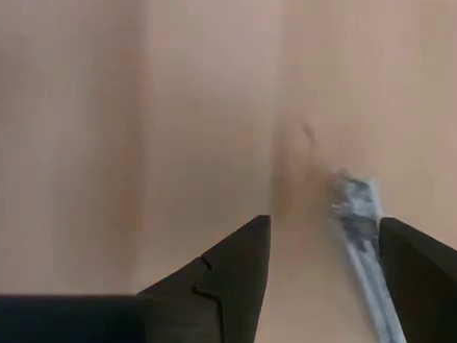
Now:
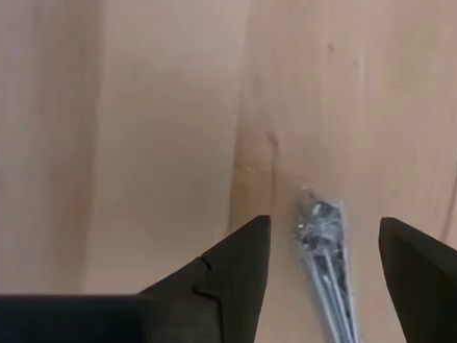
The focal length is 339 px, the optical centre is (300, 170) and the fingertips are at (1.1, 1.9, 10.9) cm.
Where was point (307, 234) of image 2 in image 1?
[341, 212]
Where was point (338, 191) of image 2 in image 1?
[372, 171]
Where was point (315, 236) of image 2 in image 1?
[349, 215]
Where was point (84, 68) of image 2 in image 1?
[130, 72]
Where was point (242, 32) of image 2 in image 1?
[273, 31]
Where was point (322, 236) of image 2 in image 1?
[356, 213]
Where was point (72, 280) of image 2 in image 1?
[124, 279]
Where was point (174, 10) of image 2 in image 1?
[209, 15]
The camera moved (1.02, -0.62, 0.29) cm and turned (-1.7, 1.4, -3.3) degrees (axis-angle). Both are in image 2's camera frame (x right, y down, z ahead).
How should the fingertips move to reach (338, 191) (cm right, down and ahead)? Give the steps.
Same point in image 1: (372, 171)
Lens distortion: small
Corrected for the turn = (372, 171) rotated by (1.7, -1.4, 3.3) degrees = (364, 165)
Shift in x = 364 - 338 = 26 px
Pixels from centre = 364 - 300 = 64 px
Depth = (focal length * move right - pixels from centre * move ahead) / shift = (339 * 1.02 - 64 * 0.29) / 26 = (345.78 - 18.56) / 26 = 327.22 / 26 = 12.6 cm
Right of the camera = (x - centre x) * depth / focal length = (338 - 300) * 12.6 / 339 = 1.4 cm
Down from the camera = (y - centre y) * depth / focal length = (191 - 170) * 12.6 / 339 = 0.8 cm
From the fingertips = (right, down, depth) - fingertips = (1.4, 0.8, 12.6) - (1.1, 1.9, 10.9) = (0.3, -1.1, 1.7) cm
Would the fingertips close on that exact spot? no
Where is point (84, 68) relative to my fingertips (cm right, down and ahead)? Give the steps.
Same point in image 1: (130, 72)
Lens distortion: small
Corrected for the turn = (130, 72) rotated by (1.7, -1.4, 3.3) degrees = (124, 50)
Shift in x = 124 - 84 = 40 px
Pixels from centre = 124 - 300 = -176 px
Depth = (focal length * move right - pixels from centre * move ahead) / shift = (339 * 1.02 - (-176) * 0.29) / 40 = (345.78 - (-51.04)) / 40 = 396.82 / 40 = 9.9 cm
Right of the camera = (x - centre x) * depth / focal length = (84 - 300) * 9.9 / 339 = -6.3 cm
Down from the camera = (y - centre y) * depth / focal length = (68 - 170) * 9.9 / 339 = -3.0 cm
From the fingertips = (right, down, depth) - fingertips = (-6.3, -3.0, 9.9) - (1.1, 1.9, 10.9) = (-7.4, -4.9, -1.0) cm
Would the fingertips close on that exact spot? no
